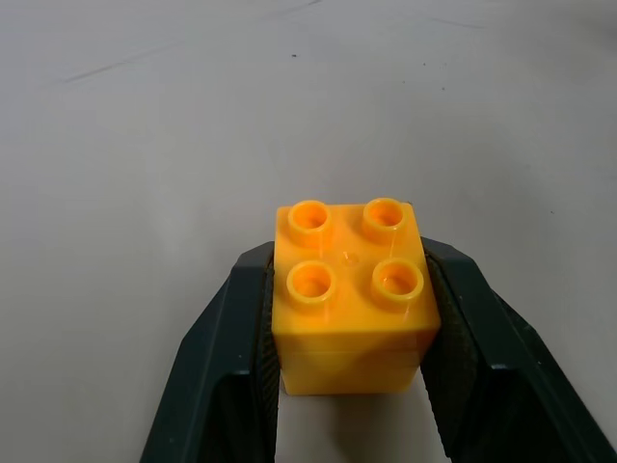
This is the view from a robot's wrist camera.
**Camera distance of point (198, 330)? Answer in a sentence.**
It's about 0.065 metres away.

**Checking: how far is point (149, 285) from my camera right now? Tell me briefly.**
Close to 0.116 metres.

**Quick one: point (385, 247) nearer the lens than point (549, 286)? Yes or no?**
Yes.

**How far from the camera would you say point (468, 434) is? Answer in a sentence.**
I'd estimate 0.064 metres.

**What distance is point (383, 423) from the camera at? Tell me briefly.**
Depth: 0.084 metres.

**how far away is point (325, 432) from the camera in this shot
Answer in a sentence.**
I'd say 0.083 metres.

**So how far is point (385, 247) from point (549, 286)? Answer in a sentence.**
It's about 0.065 metres.

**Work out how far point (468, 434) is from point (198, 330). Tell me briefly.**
0.049 metres or so.

